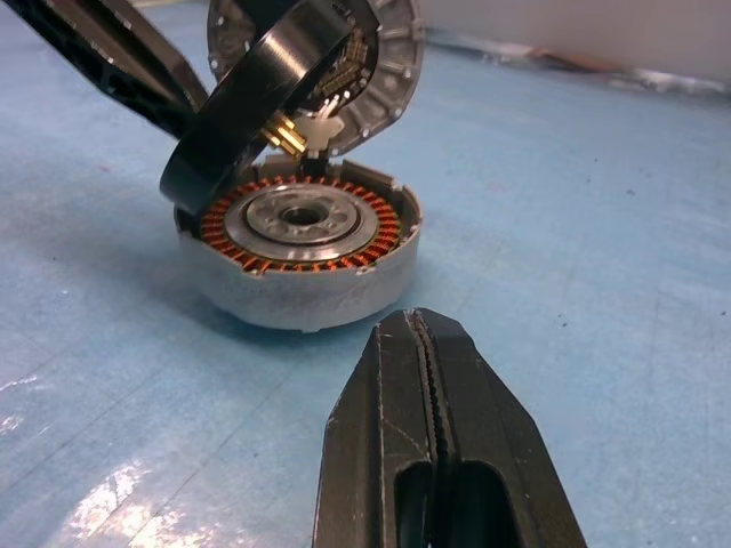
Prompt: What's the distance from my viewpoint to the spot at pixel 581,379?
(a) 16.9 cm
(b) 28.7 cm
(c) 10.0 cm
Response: a

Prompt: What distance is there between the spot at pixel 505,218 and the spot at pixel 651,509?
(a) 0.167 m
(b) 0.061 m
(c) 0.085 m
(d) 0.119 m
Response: a

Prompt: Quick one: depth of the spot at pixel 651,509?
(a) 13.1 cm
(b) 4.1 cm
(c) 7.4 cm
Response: a

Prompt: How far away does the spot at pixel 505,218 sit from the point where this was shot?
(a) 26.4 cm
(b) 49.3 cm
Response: a

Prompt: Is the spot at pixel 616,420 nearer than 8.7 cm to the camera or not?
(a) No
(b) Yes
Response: a

